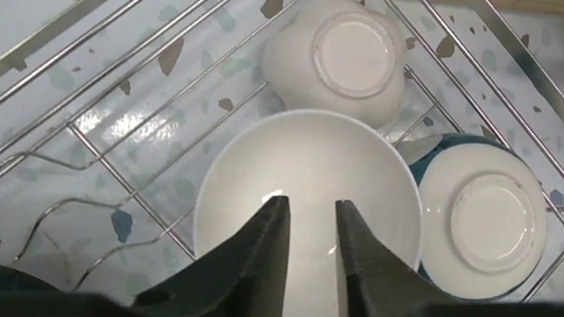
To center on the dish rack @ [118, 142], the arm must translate left.
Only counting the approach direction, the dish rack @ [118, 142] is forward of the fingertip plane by 11 cm.
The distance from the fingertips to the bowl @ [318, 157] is 11 cm.
